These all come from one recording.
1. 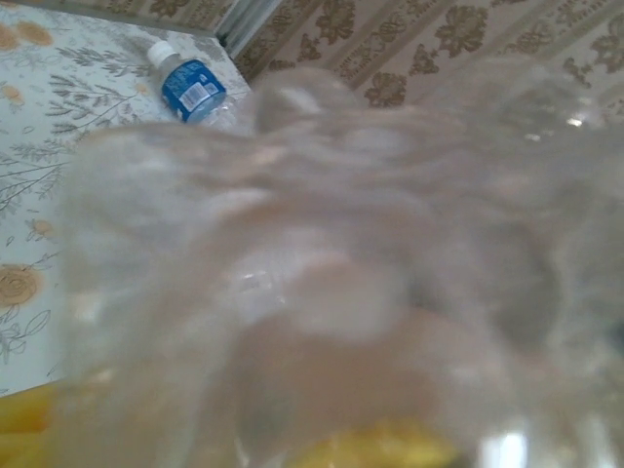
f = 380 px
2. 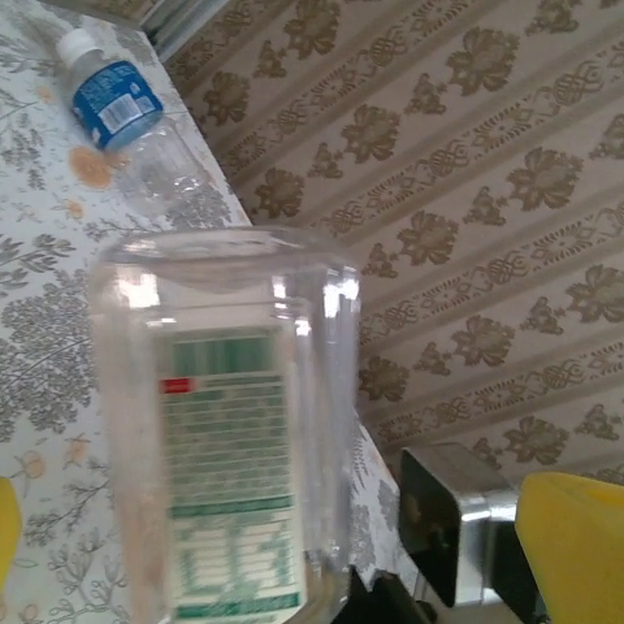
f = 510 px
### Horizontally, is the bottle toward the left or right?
Left.

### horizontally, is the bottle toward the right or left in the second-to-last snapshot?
Left.

